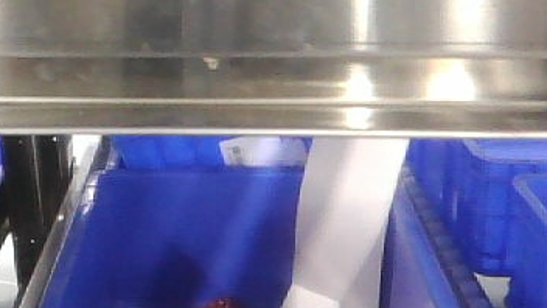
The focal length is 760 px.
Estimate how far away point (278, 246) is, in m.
0.90
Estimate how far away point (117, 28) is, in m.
0.28
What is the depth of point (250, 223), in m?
0.90
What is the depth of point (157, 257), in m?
0.92
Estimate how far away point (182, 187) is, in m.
0.89
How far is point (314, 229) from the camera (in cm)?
87.4
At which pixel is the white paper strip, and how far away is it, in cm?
(353, 181), 84.7 cm
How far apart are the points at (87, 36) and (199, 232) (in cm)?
66.7
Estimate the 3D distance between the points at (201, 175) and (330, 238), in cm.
16.3
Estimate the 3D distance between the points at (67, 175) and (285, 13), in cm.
102.1
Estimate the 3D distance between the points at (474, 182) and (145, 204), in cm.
43.2
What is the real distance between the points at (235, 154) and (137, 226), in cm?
14.6
